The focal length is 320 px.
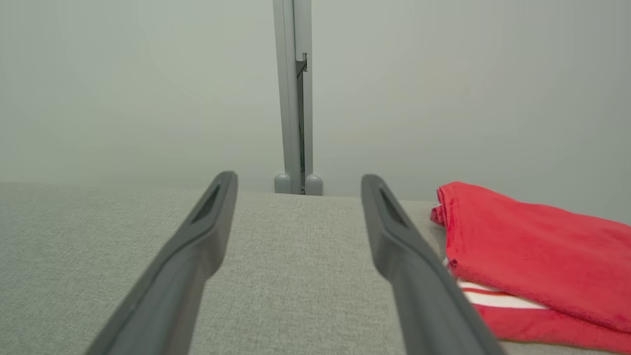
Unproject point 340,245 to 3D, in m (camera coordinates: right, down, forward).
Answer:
(0.023, 0.066, 0.313)

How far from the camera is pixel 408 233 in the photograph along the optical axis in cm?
8.3

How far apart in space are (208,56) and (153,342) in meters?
0.625

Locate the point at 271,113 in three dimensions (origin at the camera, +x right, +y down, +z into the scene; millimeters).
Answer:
(-91, -131, 638)

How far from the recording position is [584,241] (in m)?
0.285

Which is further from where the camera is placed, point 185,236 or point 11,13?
point 11,13

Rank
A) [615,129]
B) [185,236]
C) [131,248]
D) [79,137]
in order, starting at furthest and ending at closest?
1. [79,137]
2. [615,129]
3. [131,248]
4. [185,236]

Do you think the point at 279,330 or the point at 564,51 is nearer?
the point at 279,330

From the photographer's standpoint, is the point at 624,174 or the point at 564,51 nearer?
the point at 564,51

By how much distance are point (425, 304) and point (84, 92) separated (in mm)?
831

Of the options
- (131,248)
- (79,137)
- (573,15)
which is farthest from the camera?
(79,137)

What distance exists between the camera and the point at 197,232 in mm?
80

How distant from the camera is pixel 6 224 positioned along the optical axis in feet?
1.134

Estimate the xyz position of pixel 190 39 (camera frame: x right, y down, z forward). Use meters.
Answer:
(-0.239, -0.266, 0.581)

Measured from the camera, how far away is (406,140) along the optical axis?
24.71 inches

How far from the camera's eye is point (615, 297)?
0.235 meters

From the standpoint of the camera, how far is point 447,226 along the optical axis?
30.0 centimetres

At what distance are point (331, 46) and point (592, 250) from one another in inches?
18.30

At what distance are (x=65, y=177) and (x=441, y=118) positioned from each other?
3.024 feet

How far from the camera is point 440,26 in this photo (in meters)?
0.523

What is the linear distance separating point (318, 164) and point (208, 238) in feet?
1.979

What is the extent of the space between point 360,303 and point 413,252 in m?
0.191

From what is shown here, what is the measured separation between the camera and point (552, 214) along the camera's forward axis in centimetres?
32.2
